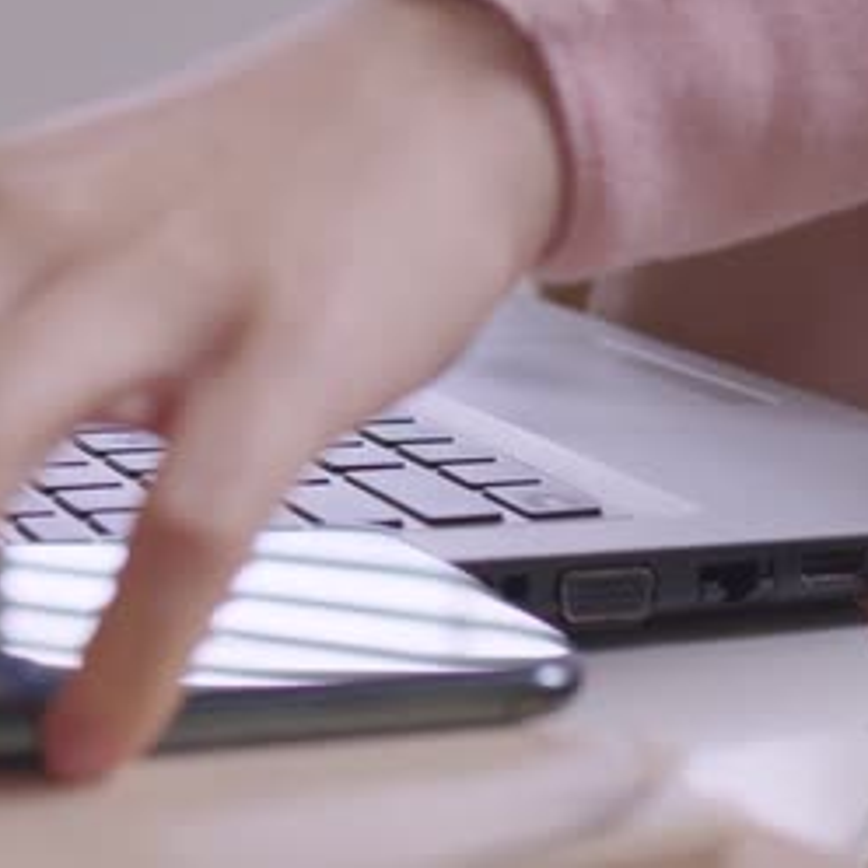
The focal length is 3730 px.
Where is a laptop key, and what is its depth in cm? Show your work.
Location: (428, 498)
Endpoints: (355, 477), (502, 519)
Size in the image = √((502 - 355)² + (519 - 477)²) = 153 px
Physical size ≈ 2.4 cm
Distance from the camera = focal length · physical size / size in the image = 3730 · 2.4 / 153 = 58.5 cm
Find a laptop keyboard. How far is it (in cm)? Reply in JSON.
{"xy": [323, 491], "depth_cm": 59.2}
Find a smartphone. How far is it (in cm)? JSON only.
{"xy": [12, 656], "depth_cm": 44.4}
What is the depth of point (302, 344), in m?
0.44
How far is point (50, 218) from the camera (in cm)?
44.8
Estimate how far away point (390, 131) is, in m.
0.47
